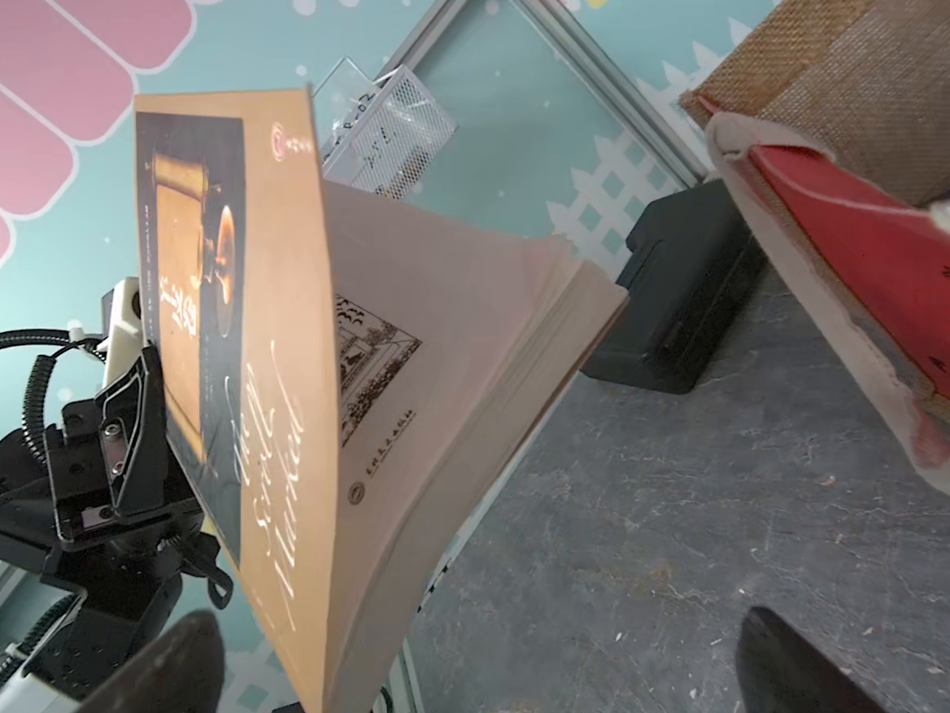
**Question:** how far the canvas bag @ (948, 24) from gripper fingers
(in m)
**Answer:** 0.330 meters

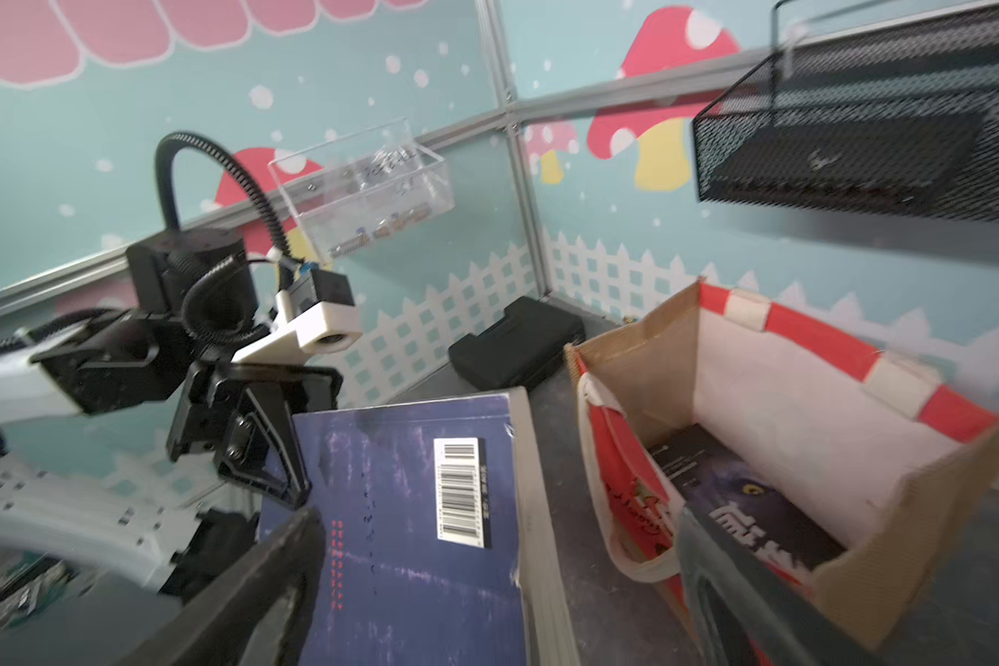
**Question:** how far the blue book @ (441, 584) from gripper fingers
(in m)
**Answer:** 0.079 meters

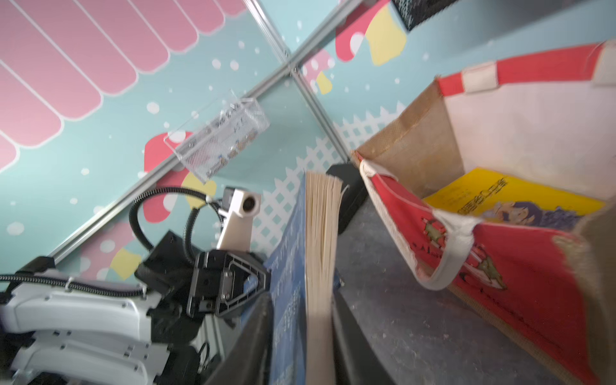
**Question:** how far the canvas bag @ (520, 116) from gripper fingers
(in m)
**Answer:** 0.366 meters

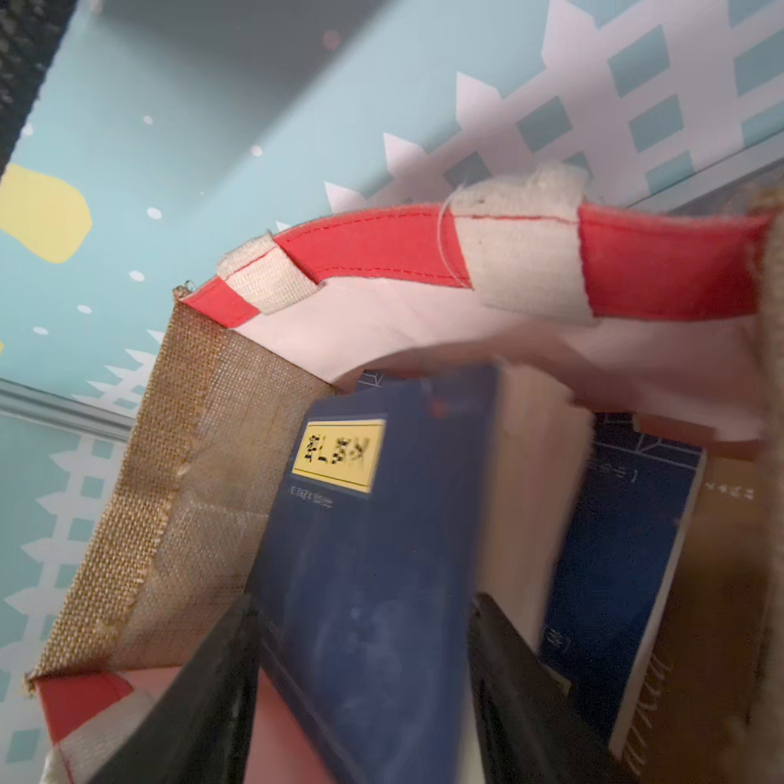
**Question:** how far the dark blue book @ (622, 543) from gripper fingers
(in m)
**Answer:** 0.116 meters

